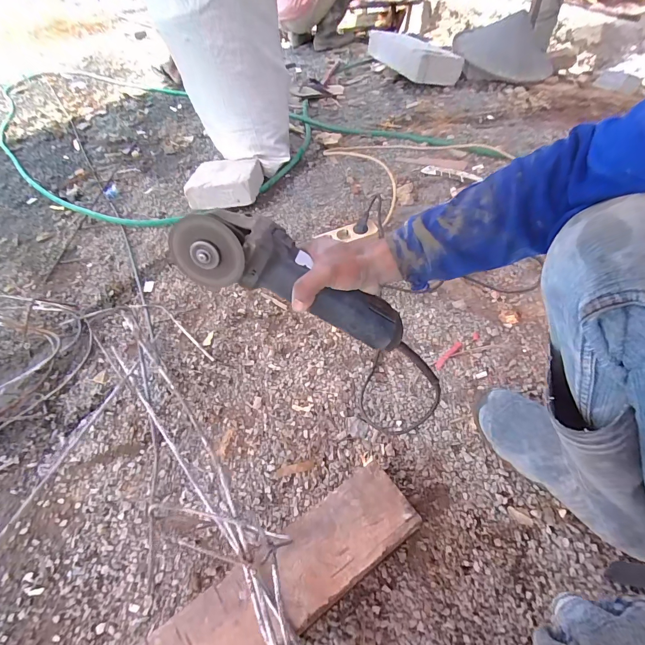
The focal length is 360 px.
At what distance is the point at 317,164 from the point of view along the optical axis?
119.2 cm

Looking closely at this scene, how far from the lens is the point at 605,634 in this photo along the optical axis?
13.5 cm

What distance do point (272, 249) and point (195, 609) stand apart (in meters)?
0.43

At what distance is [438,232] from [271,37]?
94.0cm

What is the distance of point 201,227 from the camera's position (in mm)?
344

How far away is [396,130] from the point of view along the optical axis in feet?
4.27

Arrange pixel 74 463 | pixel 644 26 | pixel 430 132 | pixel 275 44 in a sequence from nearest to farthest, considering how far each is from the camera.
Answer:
1. pixel 74 463
2. pixel 275 44
3. pixel 430 132
4. pixel 644 26

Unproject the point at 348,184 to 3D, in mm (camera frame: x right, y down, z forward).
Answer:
(81, -430, 1105)

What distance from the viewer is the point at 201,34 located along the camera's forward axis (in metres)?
0.80

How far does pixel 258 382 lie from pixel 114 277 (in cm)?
52.4

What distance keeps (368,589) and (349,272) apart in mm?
406

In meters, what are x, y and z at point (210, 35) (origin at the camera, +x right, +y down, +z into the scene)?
(-0.252, -0.649, 0.802)

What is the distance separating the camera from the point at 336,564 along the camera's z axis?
0.43 m

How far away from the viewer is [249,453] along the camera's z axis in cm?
59.1

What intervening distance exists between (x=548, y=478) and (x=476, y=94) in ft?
5.32

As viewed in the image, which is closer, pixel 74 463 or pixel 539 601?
pixel 539 601

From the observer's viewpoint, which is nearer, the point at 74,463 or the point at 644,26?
the point at 74,463

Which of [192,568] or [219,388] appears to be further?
[219,388]

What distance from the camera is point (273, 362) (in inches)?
27.99

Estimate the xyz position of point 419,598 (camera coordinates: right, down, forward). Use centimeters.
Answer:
(12.2, 34.8, 44.8)

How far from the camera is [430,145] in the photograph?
1.19 metres

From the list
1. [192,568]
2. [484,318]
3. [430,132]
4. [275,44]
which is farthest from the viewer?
[430,132]

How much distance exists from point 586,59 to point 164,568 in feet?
9.15
